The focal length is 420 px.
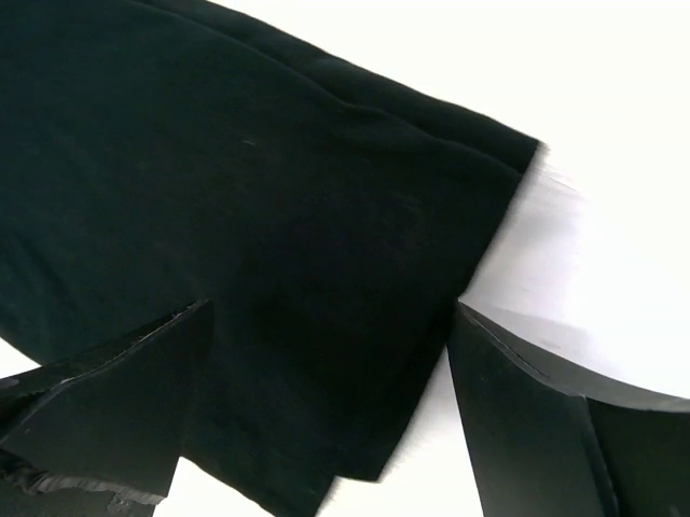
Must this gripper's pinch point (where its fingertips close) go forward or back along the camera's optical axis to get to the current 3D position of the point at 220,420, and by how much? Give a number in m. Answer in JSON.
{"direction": "forward", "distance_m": 0.033}

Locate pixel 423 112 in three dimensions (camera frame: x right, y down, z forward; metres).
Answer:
(0.024, -0.048, 0.132)

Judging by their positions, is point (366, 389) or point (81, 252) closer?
point (366, 389)

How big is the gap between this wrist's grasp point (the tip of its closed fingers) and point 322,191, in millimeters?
42

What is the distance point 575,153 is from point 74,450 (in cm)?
14.3

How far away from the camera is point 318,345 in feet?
0.534

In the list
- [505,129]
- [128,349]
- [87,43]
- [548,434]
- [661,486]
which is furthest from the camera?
[87,43]

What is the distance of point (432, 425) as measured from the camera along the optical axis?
160mm

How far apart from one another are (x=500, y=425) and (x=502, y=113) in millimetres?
89

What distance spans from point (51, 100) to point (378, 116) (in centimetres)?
13.5

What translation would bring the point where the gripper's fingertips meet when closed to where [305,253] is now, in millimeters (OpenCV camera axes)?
(-8, -21, 5)

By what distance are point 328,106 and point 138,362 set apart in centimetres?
9.6

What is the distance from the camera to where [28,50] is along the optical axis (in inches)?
6.45

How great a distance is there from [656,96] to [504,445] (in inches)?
4.06

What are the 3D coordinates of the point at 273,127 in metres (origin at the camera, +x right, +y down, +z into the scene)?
(-0.025, -0.048, 0.146)

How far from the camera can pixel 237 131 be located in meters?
0.151

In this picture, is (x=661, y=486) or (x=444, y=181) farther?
(x=444, y=181)

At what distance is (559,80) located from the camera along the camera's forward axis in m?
0.121

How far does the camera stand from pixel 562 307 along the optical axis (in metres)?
0.137

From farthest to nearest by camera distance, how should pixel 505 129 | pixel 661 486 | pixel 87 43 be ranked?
pixel 87 43, pixel 505 129, pixel 661 486

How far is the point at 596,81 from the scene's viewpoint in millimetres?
118

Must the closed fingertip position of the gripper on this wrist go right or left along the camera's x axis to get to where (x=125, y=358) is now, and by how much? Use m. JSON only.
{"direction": "left", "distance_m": 0.042}

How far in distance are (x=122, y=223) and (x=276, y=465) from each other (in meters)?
0.122

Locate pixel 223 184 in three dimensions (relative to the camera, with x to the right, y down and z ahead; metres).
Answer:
(-0.045, -0.030, 0.157)

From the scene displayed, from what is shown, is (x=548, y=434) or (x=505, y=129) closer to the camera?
(x=548, y=434)

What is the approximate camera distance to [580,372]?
87 millimetres

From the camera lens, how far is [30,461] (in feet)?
0.211
